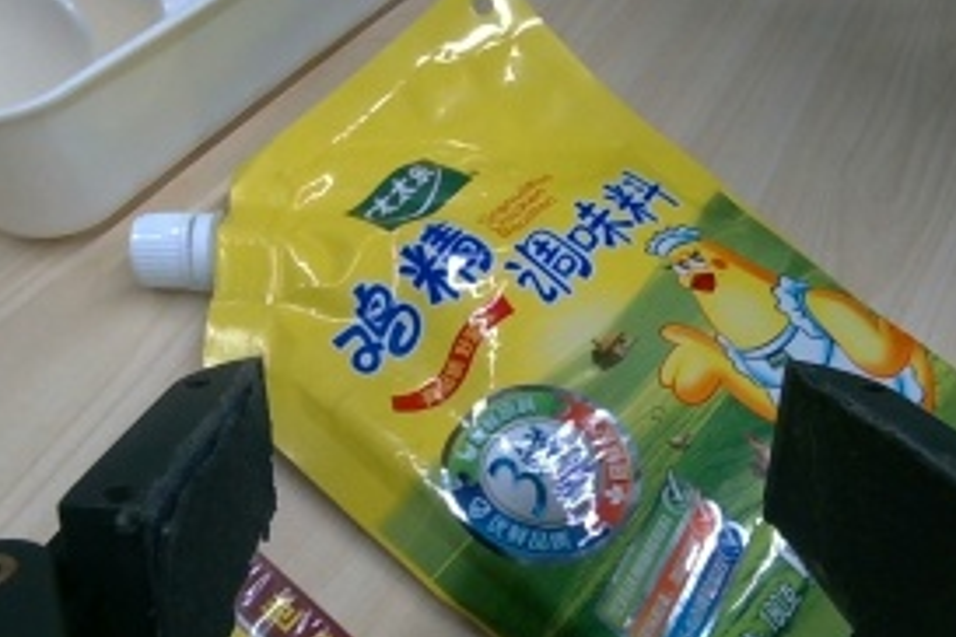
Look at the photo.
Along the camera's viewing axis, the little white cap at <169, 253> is 19.3 centimeters out.
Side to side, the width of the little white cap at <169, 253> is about 2.1 centimeters.
